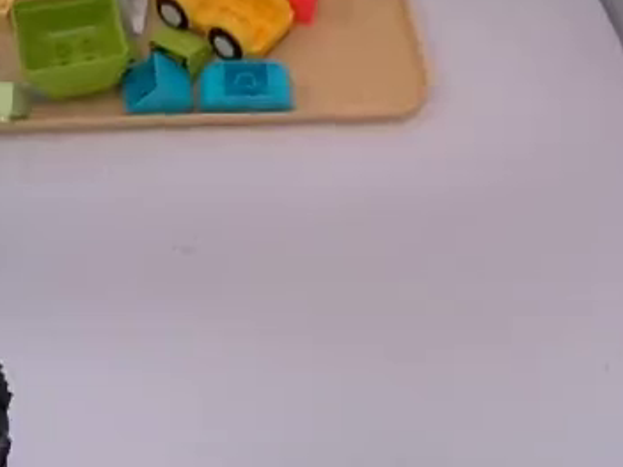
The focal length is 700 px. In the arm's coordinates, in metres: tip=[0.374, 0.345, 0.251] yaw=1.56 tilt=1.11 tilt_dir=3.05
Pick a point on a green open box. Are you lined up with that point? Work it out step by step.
Green open box: pixel (71, 43)
Spot straight below the gripper: below the image
Offset right in the image ≈ -0.145 m
Offset up in the image ≈ 0.305 m
Image right, in the arm's axes = (cos(yaw), sin(yaw)) = (cos(1.56), sin(1.56)) = (0.011, 1.000)
Image up, in the arm's axes = (-sin(yaw), cos(yaw)) = (-1.000, 0.011)
Move = offset right × image right + offset up × image up = -0.145 × (0.011, 1.000) + 0.305 × (-1.000, 0.011) = (-0.307, -0.142) m
Goal = tip + move = (0.374, 0.345) + (-0.307, -0.142) = (0.067, 0.203) m
Length of the move = √((-0.307)² + (-0.142)²) = 0.338 m
Lined up (within 0.02 m)? 0.338 ≥ 0.02, so no
